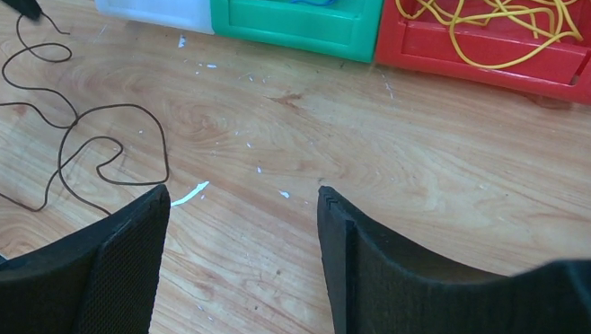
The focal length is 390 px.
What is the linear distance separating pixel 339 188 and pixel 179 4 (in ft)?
0.595

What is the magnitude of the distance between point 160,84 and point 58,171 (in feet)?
0.375

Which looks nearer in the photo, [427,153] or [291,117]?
[427,153]

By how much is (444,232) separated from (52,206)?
0.966ft

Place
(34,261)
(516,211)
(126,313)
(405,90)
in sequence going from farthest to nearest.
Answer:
1. (405,90)
2. (516,211)
3. (126,313)
4. (34,261)

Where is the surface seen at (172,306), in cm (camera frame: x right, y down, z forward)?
(-8.4, 9.4, 25.8)

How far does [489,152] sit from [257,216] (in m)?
0.151

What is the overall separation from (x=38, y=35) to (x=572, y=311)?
1.519 feet

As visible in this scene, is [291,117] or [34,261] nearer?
[34,261]

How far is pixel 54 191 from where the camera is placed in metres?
0.306

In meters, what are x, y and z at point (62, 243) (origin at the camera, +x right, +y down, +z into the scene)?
(-0.055, 0.018, 0.086)

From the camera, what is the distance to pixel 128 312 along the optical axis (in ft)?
0.324

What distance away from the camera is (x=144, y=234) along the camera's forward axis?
11.1 centimetres

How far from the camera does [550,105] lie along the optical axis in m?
0.245

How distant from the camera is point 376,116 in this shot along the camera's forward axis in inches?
10.49

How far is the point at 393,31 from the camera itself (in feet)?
0.757

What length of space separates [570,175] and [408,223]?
0.305 ft

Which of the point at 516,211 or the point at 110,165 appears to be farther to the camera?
the point at 110,165

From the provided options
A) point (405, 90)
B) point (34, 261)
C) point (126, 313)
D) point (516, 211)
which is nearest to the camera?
point (34, 261)

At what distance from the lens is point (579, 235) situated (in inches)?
8.81

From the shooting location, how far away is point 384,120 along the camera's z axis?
264 millimetres

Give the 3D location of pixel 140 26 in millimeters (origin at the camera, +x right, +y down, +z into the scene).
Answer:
(-143, -130, 338)

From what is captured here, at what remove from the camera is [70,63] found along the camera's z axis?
1.131ft
